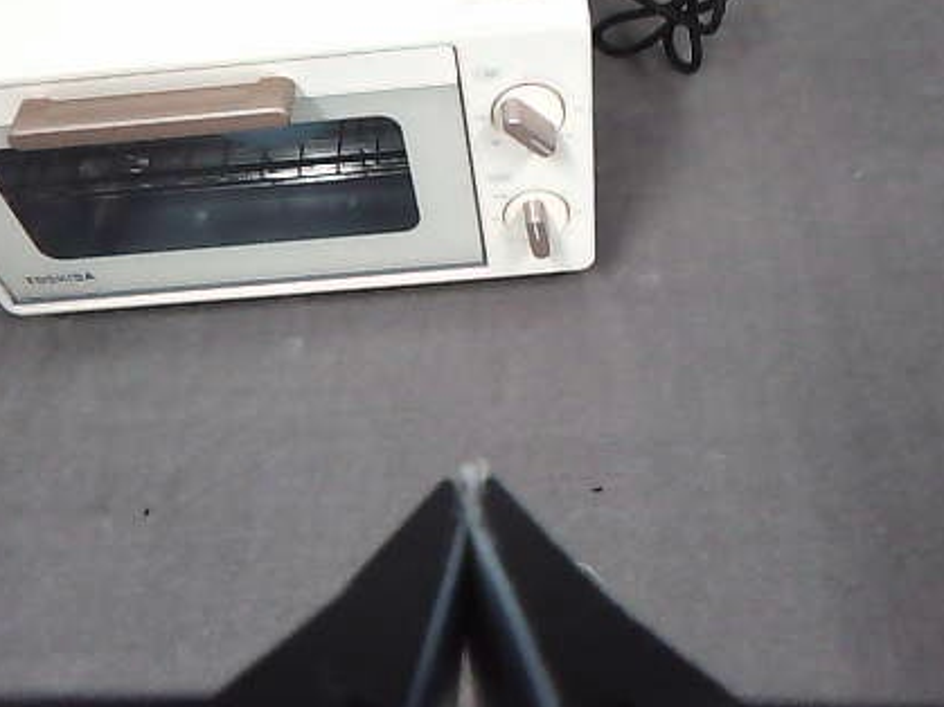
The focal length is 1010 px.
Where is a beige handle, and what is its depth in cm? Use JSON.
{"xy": [257, 106], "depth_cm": 47.3}
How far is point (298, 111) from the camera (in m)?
0.505
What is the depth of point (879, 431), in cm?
55.2
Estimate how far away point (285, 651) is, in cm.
8.6
